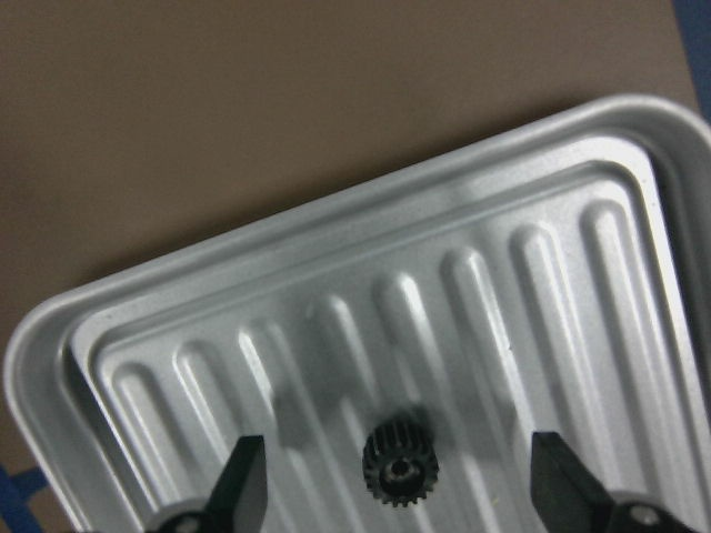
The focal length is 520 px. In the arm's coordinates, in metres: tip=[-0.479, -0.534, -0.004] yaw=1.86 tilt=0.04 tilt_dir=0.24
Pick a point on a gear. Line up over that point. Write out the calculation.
Gear: pixel (401, 466)
Spot straight below the gripper: (395, 452)
Error right in the picture ~ 0.002 m
Error up in the picture ~ -0.002 m
Picture right, in the arm's axes = (cos(yaw), sin(yaw)) = (cos(1.86), sin(1.86)) = (-0.285, 0.958)
Picture up, in the arm's axes = (-sin(yaw), cos(yaw)) = (-0.958, -0.285)
Move = error right * picture right + error up * picture up = 0.002 * (-0.285, 0.958) + (-0.002) * (-0.958, -0.285) = (0.001, 0.002) m
Target = tip + move = (-0.479, -0.534) + (0.001, 0.002) = (-0.478, -0.532) m
Length of the move = sqrt(0.001**2 + 0.002**2) = 0.002 m
Lined up to begin with (within 0.02 m)? 0.002 < 0.02, so yes
